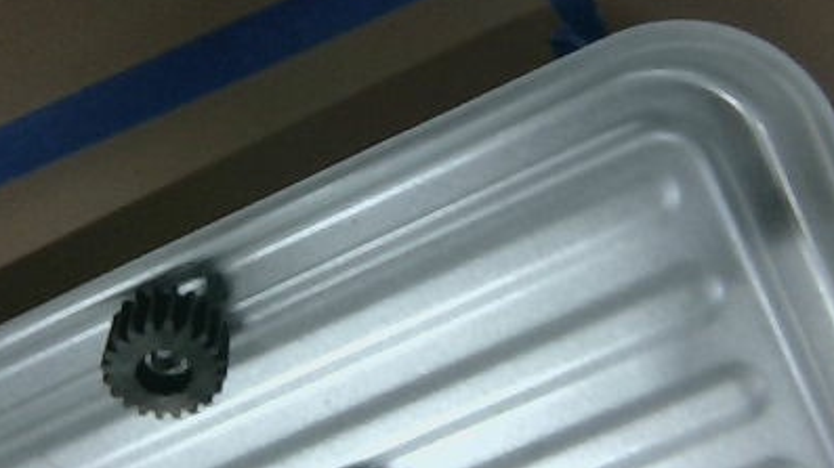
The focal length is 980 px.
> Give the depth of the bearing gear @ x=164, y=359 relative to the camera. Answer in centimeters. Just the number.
17.7
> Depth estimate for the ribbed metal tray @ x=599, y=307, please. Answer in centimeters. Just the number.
18.2
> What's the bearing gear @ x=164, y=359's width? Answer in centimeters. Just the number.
2.1
